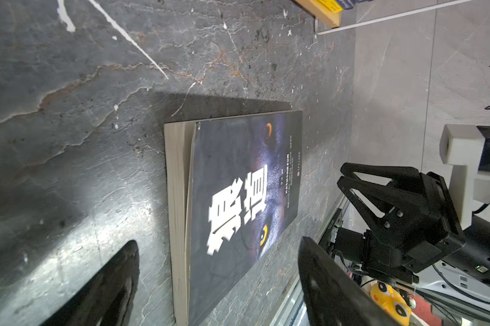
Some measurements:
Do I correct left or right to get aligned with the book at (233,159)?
Easy: right.
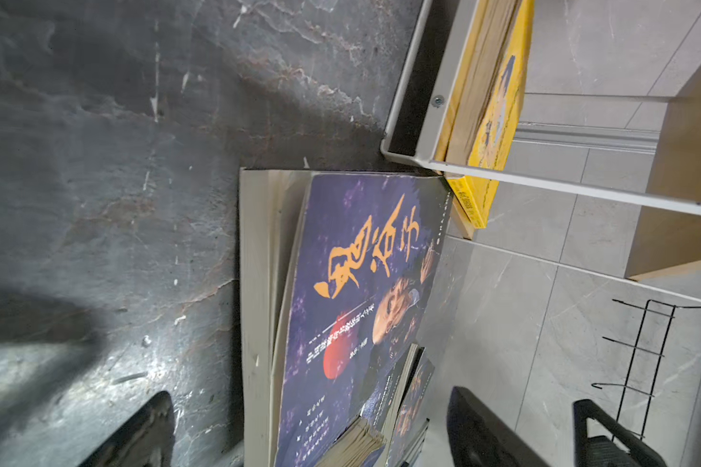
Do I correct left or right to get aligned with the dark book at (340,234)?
Easy: right.
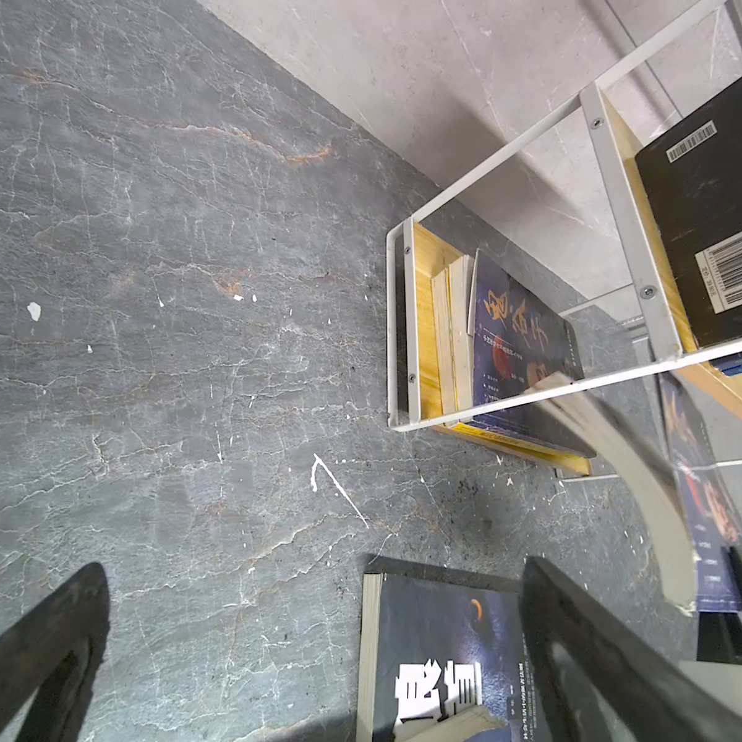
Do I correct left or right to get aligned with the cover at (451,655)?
Easy: right.
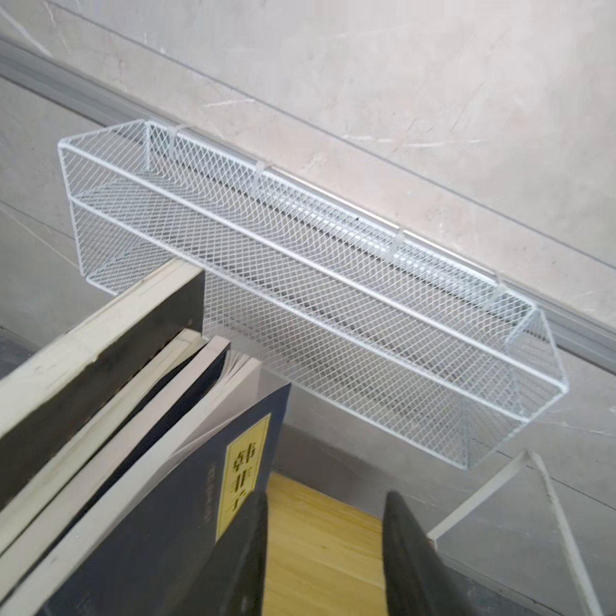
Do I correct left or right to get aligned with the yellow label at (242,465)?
Easy: left.
